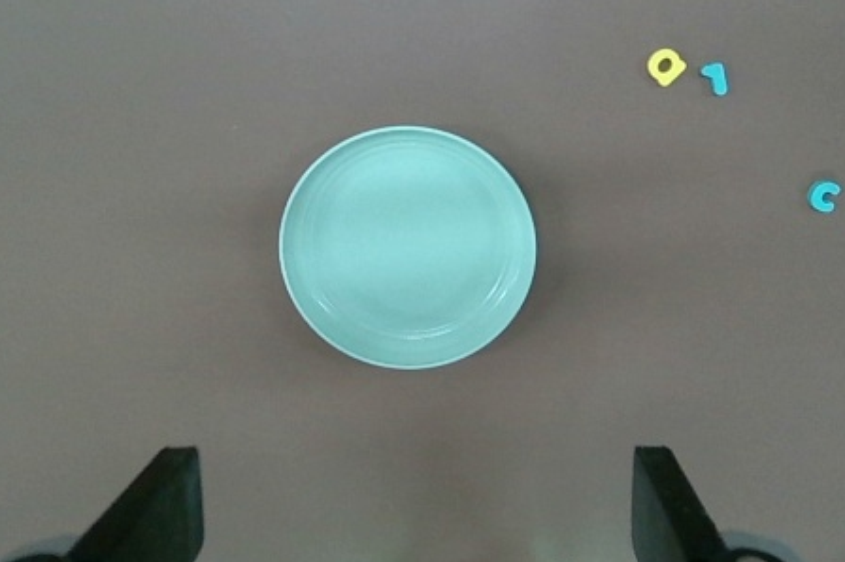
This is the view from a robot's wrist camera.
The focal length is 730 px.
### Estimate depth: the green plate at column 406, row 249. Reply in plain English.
584 mm from the camera.

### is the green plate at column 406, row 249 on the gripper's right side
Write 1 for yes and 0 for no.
0

